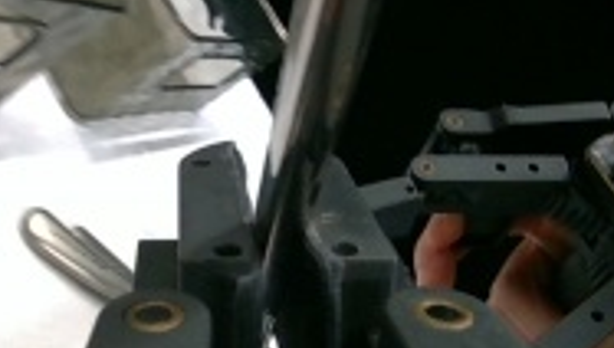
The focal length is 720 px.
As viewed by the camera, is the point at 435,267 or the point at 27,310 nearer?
the point at 27,310

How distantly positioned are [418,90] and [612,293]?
0.97 m

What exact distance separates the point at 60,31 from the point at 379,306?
0.675 ft

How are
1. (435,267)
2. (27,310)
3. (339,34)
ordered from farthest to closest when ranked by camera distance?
(435,267) > (27,310) > (339,34)

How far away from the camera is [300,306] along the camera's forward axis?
0.09 m

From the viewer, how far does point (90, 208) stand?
315 millimetres

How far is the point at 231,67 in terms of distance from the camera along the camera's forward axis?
414mm

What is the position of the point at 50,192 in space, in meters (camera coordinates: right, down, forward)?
(-0.110, 0.008, 0.295)

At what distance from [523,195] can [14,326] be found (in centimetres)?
17.6

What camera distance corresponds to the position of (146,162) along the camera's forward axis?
381 mm

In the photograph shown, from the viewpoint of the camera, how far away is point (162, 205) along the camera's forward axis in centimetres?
37.2

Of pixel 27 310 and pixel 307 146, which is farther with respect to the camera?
pixel 27 310

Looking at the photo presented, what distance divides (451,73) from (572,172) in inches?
37.16

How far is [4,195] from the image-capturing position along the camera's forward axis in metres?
0.27

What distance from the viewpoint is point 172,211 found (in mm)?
379

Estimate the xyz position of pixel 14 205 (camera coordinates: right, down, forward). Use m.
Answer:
(-0.117, 0.013, 0.271)

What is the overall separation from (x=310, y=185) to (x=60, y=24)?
0.626 ft

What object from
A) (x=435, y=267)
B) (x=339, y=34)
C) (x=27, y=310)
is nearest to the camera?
(x=339, y=34)

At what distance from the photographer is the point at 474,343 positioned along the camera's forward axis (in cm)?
7.0

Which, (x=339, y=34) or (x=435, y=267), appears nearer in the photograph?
(x=339, y=34)

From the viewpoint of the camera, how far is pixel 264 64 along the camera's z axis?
44.8 centimetres

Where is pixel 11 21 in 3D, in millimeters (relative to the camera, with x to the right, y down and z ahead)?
(-97, -50, 220)
